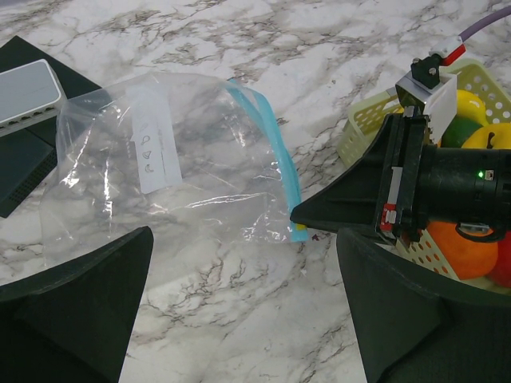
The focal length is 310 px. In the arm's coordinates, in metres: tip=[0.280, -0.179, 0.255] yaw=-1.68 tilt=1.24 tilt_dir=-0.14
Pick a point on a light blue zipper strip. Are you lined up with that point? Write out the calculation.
Light blue zipper strip: at (286, 167)
Where the gripper would land if lowered straight down: (235, 282)
Offset right in the image: about 0.047 m
Offset up in the image: about 0.102 m
Image right, in the arm's axes = (cos(yaw), sin(yaw)) = (cos(-1.68), sin(-1.68)) = (-0.109, -0.994)
Image up, in the arm's axes = (-sin(yaw), cos(yaw)) = (0.994, -0.109)
Move = offset right * image right + offset up * image up = 0.047 * (-0.109, -0.994) + 0.102 * (0.994, -0.109) = (0.096, -0.058) m
Goal = tip + move = (0.280, -0.179) + (0.096, -0.058) = (0.376, -0.237) m
Distance to move = sqrt(0.096^2 + (-0.058)^2) = 0.112 m
Lined up (within 0.02 m)? 0.112 >= 0.02, so no
